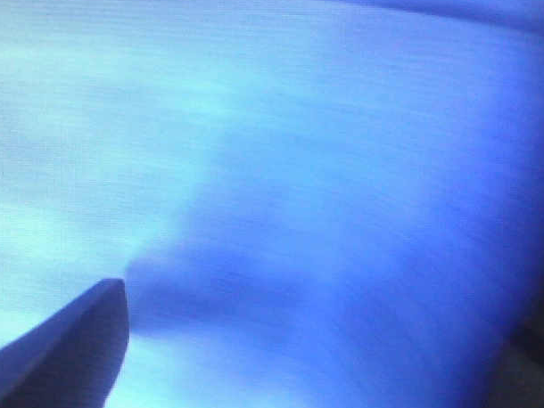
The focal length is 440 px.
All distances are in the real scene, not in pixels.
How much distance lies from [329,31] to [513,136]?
46 mm

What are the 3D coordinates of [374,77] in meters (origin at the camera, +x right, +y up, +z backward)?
(0.023, 0.028, -0.098)

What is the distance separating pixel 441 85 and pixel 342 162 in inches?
1.05

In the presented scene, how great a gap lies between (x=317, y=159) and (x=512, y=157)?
0.138 feet

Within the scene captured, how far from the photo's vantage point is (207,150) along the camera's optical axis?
110mm

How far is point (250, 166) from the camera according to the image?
109mm

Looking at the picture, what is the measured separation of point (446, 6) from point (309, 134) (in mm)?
39

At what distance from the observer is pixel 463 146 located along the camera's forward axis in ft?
0.326

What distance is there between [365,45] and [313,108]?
1.7 centimetres

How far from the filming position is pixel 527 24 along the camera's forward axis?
91mm

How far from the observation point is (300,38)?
0.099 meters

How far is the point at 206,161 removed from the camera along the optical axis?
111 mm

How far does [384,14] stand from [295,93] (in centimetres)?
2.5

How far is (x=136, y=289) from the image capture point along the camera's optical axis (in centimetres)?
12.4

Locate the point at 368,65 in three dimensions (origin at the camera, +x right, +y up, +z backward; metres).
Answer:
(0.021, 0.031, -0.098)

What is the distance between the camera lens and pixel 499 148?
98mm

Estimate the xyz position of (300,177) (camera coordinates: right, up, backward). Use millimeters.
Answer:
(7, 6, -107)

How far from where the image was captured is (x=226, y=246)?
0.379 feet
